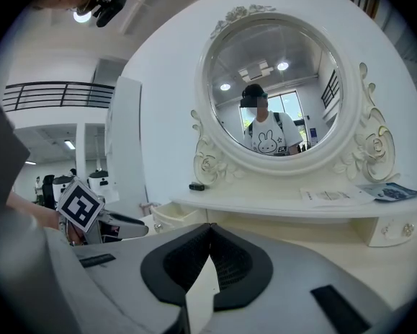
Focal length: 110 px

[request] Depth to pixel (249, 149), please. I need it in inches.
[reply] Approx. 11.8 inches.
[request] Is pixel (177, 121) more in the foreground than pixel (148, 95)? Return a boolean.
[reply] True
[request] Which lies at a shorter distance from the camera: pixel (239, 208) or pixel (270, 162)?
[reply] Pixel (239, 208).
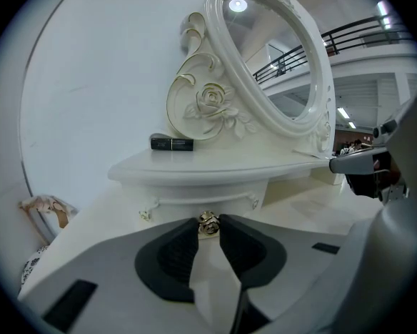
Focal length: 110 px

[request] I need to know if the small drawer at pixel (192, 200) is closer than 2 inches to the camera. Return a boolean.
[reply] False
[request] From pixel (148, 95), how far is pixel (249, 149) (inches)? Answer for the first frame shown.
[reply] Approx. 37.6 inches.
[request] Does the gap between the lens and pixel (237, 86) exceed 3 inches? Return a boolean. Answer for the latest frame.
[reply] True
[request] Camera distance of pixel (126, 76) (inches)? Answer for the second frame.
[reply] Approx. 5.8 inches.
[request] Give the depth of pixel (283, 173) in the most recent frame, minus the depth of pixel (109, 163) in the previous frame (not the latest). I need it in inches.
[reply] -26.0 inches.
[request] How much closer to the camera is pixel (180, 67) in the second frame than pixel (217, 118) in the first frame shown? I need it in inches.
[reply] 8.1 inches.
